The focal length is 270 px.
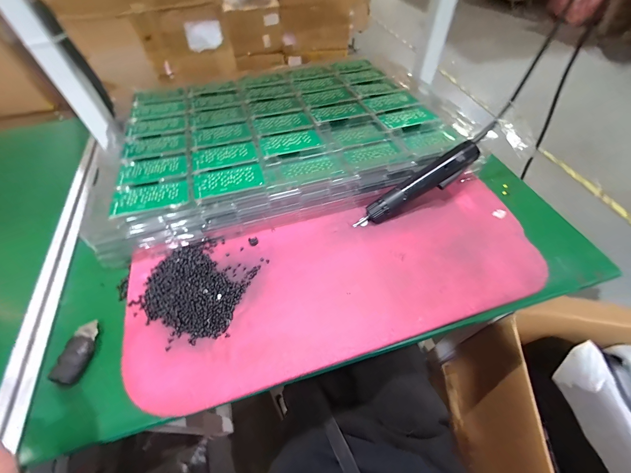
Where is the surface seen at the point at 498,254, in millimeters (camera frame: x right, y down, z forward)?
(284, 28, 424)

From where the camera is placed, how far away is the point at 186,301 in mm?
368

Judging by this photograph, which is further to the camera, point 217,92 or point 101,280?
point 217,92

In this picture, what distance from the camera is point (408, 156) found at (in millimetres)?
469

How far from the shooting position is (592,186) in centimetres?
146.7

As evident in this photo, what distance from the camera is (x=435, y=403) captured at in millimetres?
420

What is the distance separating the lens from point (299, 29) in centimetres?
196.5

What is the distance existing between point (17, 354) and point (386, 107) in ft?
2.320

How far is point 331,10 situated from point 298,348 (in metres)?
2.302

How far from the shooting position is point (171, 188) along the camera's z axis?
0.423m

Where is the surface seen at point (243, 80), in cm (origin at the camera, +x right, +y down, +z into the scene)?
(-17.2, -37.3, 65.3)

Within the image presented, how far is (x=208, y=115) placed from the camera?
0.552 m

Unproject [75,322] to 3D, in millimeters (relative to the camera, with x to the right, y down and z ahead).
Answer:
(-324, 116, 369)

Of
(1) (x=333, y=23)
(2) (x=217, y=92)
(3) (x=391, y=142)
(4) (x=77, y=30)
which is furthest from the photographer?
(1) (x=333, y=23)

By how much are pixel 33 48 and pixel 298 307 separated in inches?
23.31

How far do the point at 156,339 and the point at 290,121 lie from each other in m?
0.433

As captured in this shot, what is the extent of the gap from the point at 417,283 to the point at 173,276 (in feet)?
1.146

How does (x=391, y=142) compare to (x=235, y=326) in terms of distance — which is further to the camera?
(x=391, y=142)

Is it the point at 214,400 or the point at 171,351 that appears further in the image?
the point at 171,351

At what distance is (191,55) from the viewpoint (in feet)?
3.055

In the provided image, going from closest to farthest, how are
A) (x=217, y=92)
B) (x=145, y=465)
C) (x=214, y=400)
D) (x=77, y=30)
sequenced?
1. (x=214, y=400)
2. (x=217, y=92)
3. (x=77, y=30)
4. (x=145, y=465)

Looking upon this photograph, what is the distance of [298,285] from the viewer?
0.397m

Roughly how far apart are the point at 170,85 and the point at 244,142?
2.234 feet
